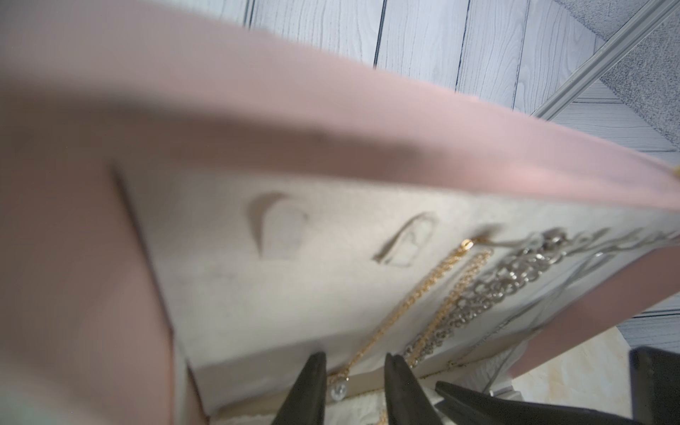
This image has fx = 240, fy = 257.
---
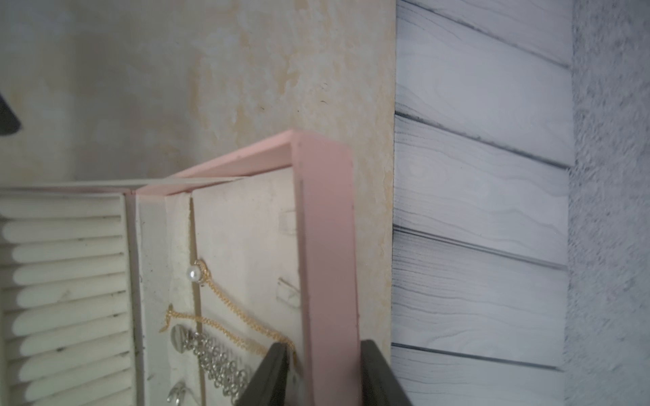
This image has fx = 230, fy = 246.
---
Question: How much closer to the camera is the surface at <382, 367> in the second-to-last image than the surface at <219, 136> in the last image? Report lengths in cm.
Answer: 13.5 cm

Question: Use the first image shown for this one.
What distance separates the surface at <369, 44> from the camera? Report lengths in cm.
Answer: Around 33.5 cm

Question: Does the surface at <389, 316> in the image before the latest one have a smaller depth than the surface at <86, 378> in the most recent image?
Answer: Yes

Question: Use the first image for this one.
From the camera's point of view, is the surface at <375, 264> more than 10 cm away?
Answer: No

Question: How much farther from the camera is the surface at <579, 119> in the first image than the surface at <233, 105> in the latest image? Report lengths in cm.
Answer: 25.9 cm

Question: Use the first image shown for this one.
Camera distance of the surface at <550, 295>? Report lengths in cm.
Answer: Around 11.9 cm

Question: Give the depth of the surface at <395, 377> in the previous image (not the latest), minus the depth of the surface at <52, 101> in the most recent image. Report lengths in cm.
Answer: -11.9 cm

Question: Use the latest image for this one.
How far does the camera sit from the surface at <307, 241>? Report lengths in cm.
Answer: Around 6.7 cm

